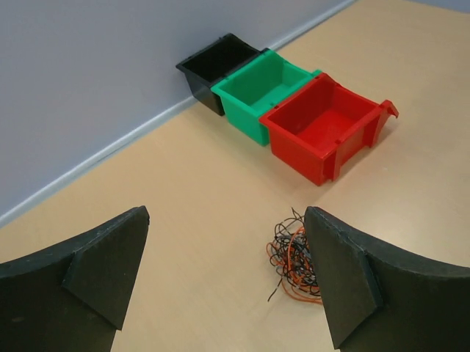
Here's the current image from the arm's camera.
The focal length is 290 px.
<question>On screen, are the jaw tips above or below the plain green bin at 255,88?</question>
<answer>Below.</answer>
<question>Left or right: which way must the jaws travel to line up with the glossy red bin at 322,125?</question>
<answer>Right.</answer>
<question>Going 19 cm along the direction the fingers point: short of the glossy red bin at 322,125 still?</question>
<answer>Yes.</answer>
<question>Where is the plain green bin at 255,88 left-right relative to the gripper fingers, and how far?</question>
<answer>4 cm to the right.</answer>
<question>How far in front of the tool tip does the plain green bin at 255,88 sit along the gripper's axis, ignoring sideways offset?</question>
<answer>Roughly 39 cm.</answer>
